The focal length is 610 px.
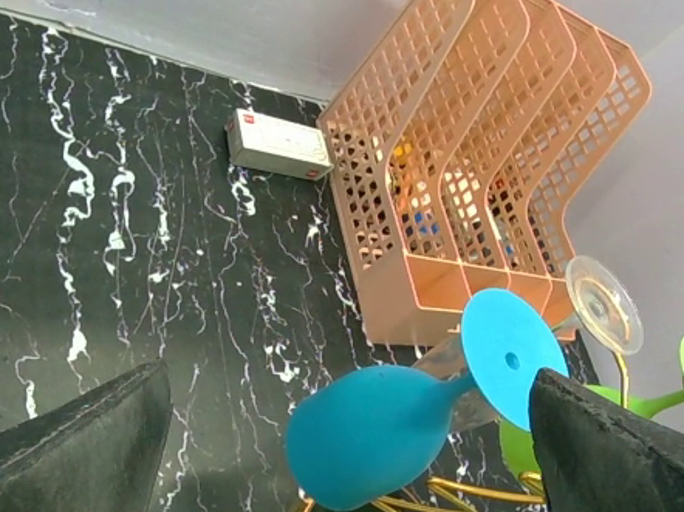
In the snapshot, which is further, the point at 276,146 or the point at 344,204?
the point at 344,204

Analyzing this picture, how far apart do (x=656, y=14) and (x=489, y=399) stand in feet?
2.669

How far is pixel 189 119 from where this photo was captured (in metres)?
0.682

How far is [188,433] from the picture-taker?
0.496m

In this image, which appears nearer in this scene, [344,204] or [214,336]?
[214,336]

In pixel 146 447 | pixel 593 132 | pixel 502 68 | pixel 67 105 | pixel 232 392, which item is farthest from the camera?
pixel 593 132

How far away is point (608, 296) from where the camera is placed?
0.380 metres

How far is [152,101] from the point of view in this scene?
2.184 ft

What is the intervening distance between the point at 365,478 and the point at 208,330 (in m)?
0.258

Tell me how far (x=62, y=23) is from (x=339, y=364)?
0.457m

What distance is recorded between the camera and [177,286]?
564mm

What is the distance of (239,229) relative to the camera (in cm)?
64.0

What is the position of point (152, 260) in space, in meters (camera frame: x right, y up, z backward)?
(-0.174, -0.005, -0.563)

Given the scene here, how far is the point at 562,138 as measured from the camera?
77.1 centimetres

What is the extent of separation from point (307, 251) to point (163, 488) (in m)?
0.302

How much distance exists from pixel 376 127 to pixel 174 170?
23.1 centimetres

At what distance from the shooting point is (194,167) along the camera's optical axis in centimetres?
64.9

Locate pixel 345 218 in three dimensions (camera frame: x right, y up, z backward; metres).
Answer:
(0.005, 0.043, -0.725)

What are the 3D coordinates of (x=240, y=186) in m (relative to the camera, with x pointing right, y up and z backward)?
(-0.110, 0.075, -0.672)

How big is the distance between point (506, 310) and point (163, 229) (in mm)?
382

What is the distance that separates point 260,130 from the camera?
0.687 m

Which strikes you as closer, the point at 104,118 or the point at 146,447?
the point at 146,447

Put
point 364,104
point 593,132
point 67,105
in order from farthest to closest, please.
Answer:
point 593,132 > point 364,104 > point 67,105
